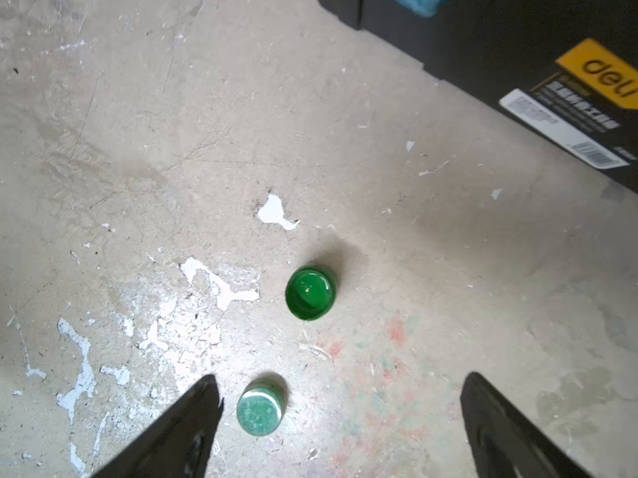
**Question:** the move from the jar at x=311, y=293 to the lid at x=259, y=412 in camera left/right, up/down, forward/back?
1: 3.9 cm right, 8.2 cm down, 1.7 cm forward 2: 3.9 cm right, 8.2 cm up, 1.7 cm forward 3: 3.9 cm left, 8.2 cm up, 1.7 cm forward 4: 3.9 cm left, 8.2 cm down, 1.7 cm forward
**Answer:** 4

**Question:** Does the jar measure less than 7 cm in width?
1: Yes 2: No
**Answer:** 1

